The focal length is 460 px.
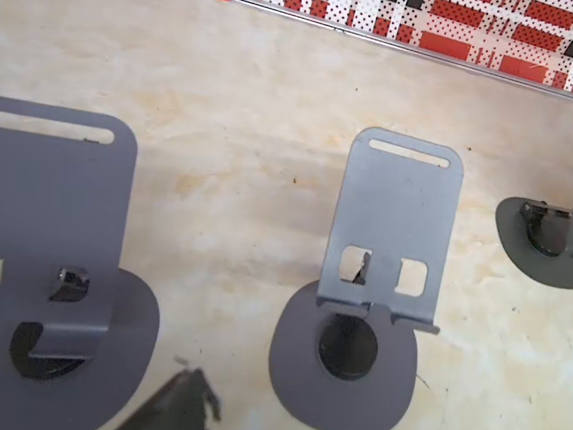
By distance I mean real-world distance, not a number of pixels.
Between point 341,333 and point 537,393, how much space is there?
0.415ft

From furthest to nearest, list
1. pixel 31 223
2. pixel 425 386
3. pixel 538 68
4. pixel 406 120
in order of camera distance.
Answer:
1. pixel 538 68
2. pixel 406 120
3. pixel 425 386
4. pixel 31 223

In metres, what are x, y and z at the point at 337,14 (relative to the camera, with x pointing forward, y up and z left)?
(0.539, 0.229, -0.062)

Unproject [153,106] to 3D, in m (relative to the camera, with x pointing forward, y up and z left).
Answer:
(0.370, 0.078, 0.094)

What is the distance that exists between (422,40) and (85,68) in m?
0.372

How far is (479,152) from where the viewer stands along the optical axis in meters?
0.404

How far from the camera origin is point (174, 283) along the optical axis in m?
0.290

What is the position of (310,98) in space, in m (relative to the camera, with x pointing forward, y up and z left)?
(0.407, 0.096, -0.022)

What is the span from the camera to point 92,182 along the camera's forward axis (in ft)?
0.650

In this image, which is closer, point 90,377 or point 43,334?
point 43,334

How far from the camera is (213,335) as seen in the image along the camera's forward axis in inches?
10.82

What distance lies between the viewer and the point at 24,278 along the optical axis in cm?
20.9

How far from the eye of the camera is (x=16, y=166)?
7.65 inches

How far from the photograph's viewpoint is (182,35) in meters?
0.428

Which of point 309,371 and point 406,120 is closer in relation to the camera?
point 309,371

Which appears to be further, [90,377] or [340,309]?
[90,377]

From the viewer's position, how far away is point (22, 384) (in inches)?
9.90

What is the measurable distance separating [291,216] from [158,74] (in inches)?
6.40

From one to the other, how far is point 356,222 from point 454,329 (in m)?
0.122

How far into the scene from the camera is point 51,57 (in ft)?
1.254

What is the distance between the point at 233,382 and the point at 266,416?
0.023 m

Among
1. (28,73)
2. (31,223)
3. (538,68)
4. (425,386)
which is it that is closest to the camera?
(31,223)

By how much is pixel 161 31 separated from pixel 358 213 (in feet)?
0.965
